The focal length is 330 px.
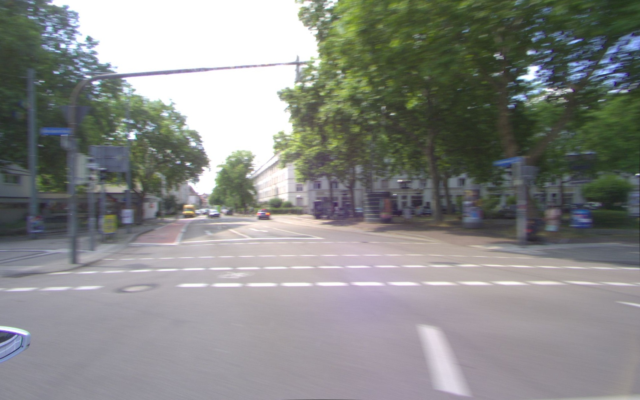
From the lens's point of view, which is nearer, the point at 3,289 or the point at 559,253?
the point at 3,289

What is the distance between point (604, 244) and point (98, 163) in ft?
72.0

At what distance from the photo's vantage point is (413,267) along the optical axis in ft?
27.2

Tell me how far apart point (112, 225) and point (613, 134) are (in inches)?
1884

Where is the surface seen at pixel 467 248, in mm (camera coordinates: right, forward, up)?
(5999, 13305, -1662)

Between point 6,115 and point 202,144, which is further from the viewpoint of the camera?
point 202,144

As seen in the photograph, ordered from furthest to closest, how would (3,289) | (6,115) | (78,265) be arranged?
(6,115)
(78,265)
(3,289)

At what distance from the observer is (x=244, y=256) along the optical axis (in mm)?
10637

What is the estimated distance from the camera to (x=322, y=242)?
14796 millimetres

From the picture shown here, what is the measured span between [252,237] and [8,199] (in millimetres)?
41494

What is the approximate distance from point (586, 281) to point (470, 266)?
233 cm

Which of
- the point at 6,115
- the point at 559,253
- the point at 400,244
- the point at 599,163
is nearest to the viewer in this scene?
the point at 559,253

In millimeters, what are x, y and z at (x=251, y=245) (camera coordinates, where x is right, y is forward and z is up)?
(-2945, 13996, -1613)

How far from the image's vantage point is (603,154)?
1503 inches

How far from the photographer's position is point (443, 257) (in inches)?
392

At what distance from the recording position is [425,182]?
215 feet

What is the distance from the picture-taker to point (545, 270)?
7.94 meters

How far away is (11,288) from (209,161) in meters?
44.7

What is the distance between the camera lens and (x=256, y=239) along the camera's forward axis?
16.4 metres

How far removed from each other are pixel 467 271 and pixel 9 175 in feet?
187

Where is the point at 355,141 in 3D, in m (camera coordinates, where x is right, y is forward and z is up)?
(3.32, 31.37, 5.94)

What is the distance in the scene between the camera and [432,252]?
450 inches

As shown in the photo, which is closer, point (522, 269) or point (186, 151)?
point (522, 269)
